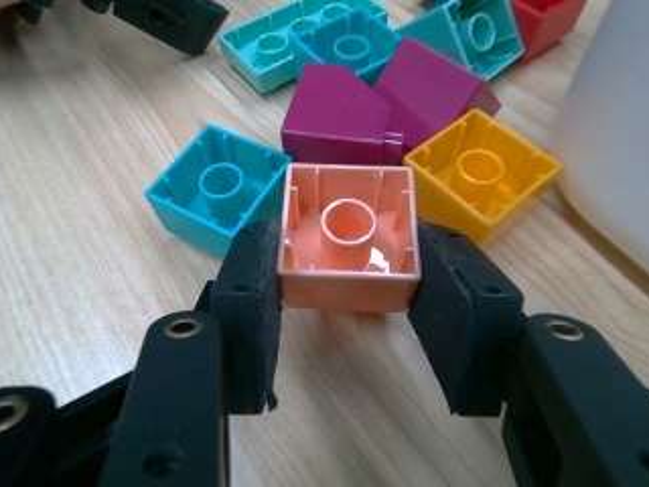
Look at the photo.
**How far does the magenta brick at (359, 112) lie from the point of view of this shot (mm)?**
128 mm

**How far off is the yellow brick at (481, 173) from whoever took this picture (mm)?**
133 mm

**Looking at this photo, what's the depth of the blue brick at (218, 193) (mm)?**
134 mm

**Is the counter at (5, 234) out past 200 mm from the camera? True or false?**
false

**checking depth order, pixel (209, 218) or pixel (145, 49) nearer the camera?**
pixel (209, 218)

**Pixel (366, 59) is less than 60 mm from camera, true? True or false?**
false

